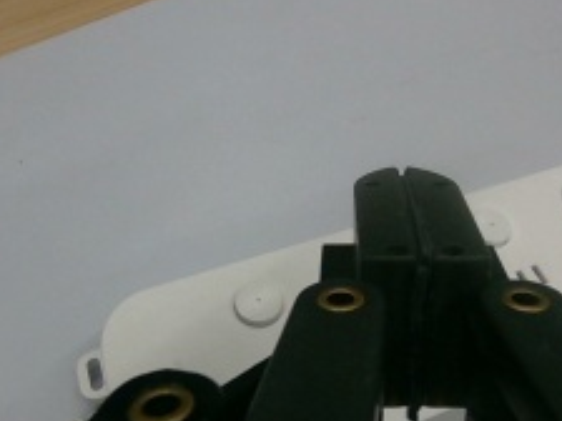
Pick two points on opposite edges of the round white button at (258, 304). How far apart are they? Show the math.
Physical size: about 1.3 cm
Edge pixels: (258, 284), (258, 327)
Apparent size = 327 - 284 = 43 px
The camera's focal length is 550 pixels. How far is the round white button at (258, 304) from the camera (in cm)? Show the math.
Depth = focal length * physical size / apparent size = 550 * 1.3 / 43 = 16.6 cm
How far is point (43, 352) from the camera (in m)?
0.184
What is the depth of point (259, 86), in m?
0.270
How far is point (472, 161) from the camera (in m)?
0.255
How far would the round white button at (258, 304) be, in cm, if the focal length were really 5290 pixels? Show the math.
Depth = focal length * physical size / apparent size = 5290 * 1.3 / 43 = 159.9 cm
